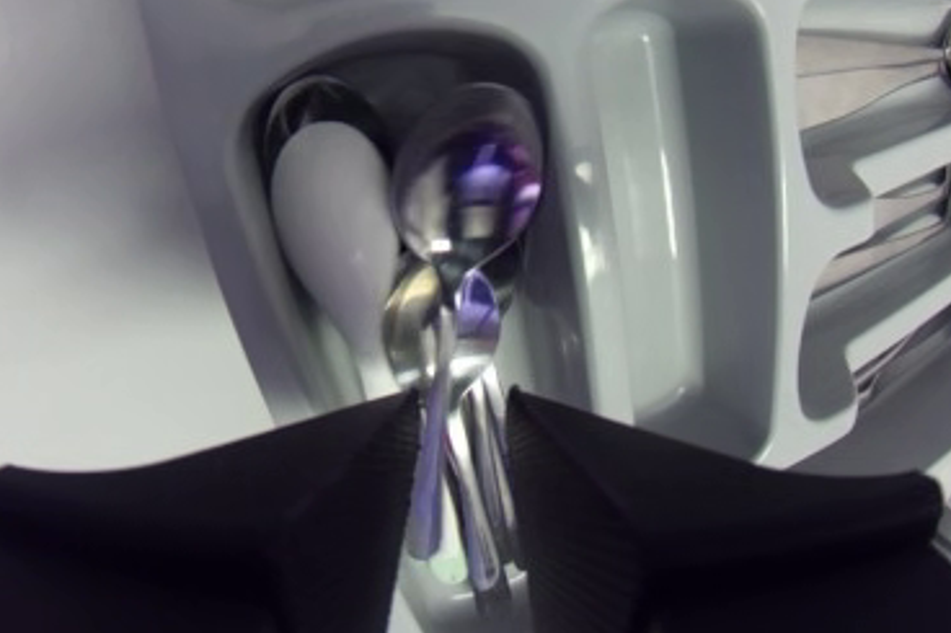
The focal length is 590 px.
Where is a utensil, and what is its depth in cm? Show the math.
Position in the image: (329, 184)
Endpoints: (319, 122), (354, 357)
Apparent span = √((354 − 319)² + (357 − 122)²) = 238 px
Actual span ≈ 4.7 cm
Depth = focal length × actual span / apparent span = 590 × 4.7 / 238 = 11.7 cm
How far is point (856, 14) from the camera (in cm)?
16.1
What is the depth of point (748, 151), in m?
0.123
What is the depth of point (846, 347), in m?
0.172
